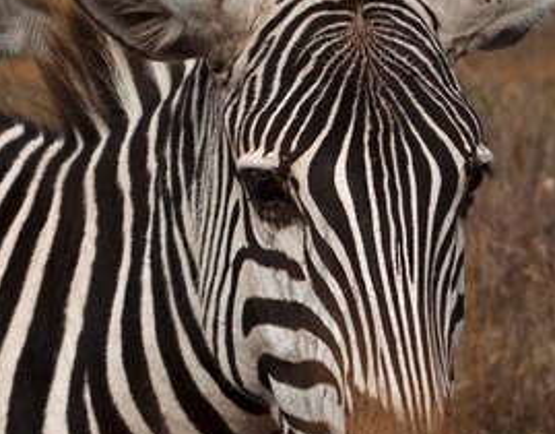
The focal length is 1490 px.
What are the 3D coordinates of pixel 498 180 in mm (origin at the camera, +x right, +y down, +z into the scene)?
(1058, -173, 7251)

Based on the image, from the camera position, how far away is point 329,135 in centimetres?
230

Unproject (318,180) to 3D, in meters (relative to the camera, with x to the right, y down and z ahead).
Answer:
(0.06, -0.05, 2.28)

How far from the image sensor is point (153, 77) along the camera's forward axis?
294cm

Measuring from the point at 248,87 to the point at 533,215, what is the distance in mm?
4669

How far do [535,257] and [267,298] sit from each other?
4.40 metres

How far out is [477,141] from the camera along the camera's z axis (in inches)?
95.2

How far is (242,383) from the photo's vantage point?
2489 mm

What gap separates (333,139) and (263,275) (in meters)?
0.24

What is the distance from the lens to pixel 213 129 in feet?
8.42

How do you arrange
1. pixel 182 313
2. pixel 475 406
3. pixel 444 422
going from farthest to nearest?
pixel 475 406 → pixel 182 313 → pixel 444 422

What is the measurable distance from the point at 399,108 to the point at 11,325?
0.90 m

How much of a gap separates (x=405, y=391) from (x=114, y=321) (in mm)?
693

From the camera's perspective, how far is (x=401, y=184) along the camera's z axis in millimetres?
2282

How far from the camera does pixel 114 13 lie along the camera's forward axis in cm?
250

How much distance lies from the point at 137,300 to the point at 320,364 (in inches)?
21.0

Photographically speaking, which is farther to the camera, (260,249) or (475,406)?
(475,406)

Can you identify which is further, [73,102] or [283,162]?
[73,102]

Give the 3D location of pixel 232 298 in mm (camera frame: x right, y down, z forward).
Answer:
(-74, 133, 2432)

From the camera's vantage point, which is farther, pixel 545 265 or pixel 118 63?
pixel 545 265

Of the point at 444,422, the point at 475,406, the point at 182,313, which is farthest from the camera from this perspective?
the point at 475,406

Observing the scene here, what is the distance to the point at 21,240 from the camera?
2.87m

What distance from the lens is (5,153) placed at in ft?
10.2
